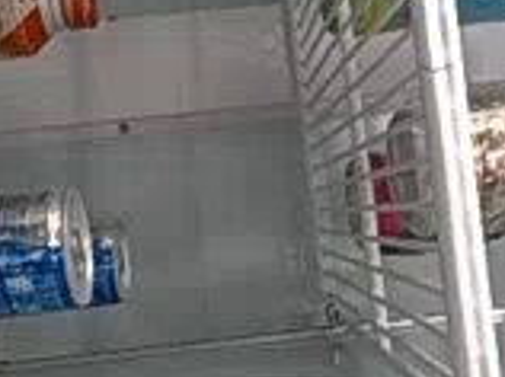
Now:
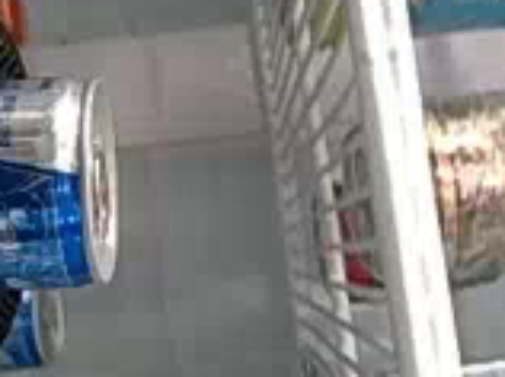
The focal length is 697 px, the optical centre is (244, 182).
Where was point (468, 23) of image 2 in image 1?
[482, 17]
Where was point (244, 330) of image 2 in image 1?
[273, 279]
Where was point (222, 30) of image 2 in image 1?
[258, 10]
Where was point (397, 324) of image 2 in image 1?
[446, 267]
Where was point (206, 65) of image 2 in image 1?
[243, 41]
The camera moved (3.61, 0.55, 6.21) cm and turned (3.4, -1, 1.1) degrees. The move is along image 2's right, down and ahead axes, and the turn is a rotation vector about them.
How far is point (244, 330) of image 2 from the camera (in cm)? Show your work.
Same point in image 1: (273, 279)
Lens distortion: small
Without the rotation = (273, 279) rotated by (-3.4, 1, -1.1) degrees = (288, 321)
Disparity in x = 288 - 244 = 44 px
Pixels from centre = 288 - 244 = 44 px
Depth = (focal length × move right - pixels from centre × move ahead) / disparity = (697 × 3.61 - 44 × 6.21) / 44 = (2516.17 - 273.24) / 44 = 2242.93 / 44 = 51.0 cm
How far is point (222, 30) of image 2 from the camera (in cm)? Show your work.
Same point in image 1: (258, 10)
Lens distortion: small
Without the rotation = (258, 10) rotated by (-3.4, 1, -1.1) degrees = (267, 53)
Disparity in x = 267 - 222 = 45 px
Pixels from centre = 267 - 244 = 23 px
Depth = (focal length × move right - pixels from centre × move ahead) / disparity = (697 × 3.61 - 23 × 6.21) / 45 = (2516.17 - 142.83) / 45 = 2373.34 / 45 = 52.7 cm
